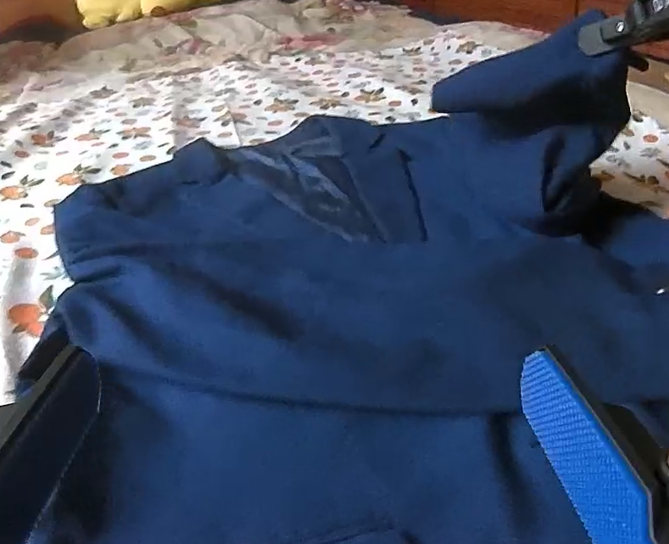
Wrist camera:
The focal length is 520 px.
Which is further off, the surface at column 5, row 357 or the surface at column 119, row 501?
Answer:
surface at column 5, row 357
i need the depth for the surface at column 252, row 23
(in cm) Just the number.
Answer:
135.2
Camera-to-surface at column 269, row 515 range in cm? Just the number.
Answer:
19.8
How far is the surface at column 614, row 287 from where the picture was taken in cm? Just the number.
Answer:
28.4
For this image, determine the depth of the surface at column 307, row 497. (in cm) Just the number.
Answer:
20.5
depth from camera for the surface at column 631, row 460
(in cm) Just the number.
Answer:
7.3
